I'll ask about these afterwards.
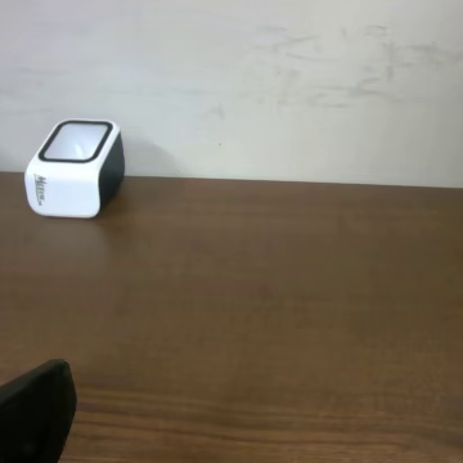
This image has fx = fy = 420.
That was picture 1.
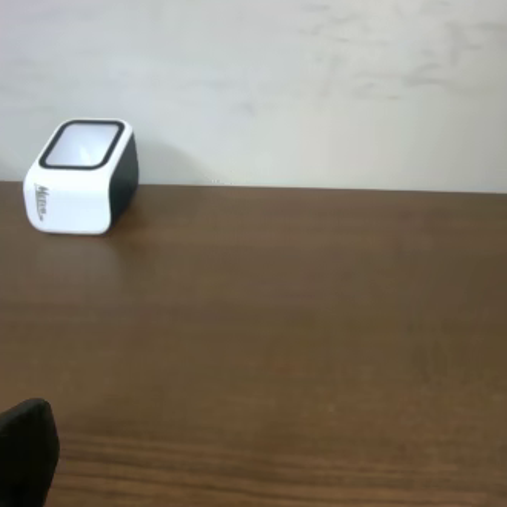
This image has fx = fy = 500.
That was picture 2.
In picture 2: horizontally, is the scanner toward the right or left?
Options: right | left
left
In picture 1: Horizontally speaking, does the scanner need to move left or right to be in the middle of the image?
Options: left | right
right
